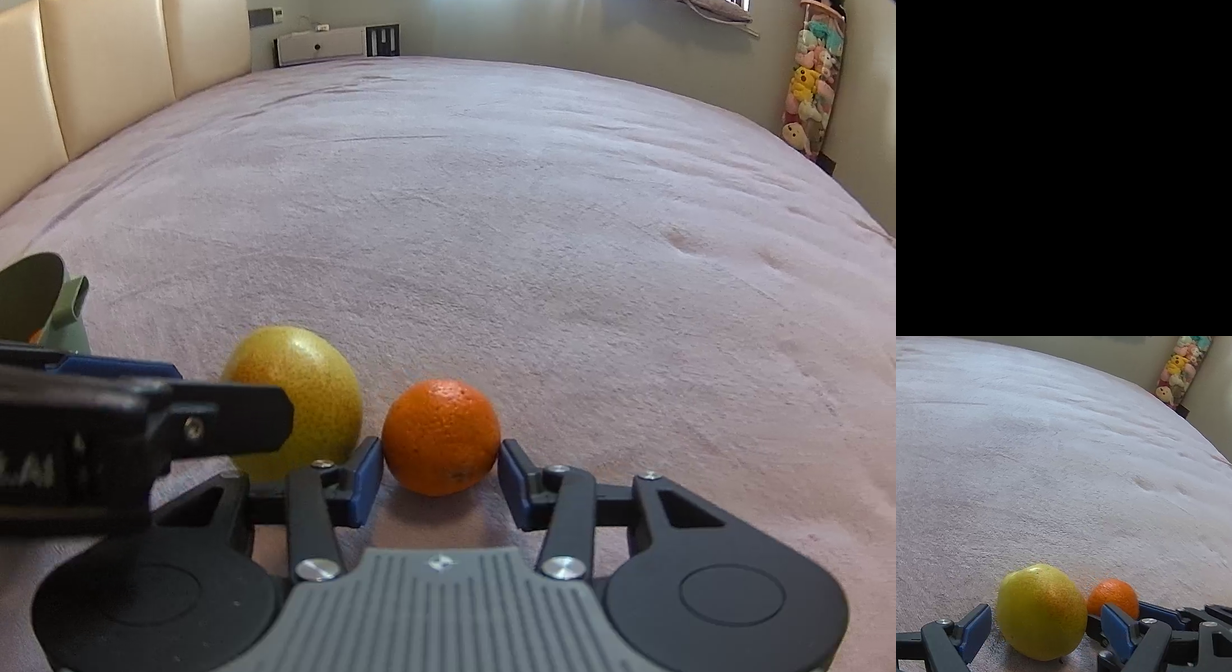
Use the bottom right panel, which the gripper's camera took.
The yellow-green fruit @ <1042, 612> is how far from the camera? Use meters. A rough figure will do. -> 0.17 meters
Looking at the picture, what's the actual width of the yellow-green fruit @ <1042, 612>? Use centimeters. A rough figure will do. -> 6 centimeters
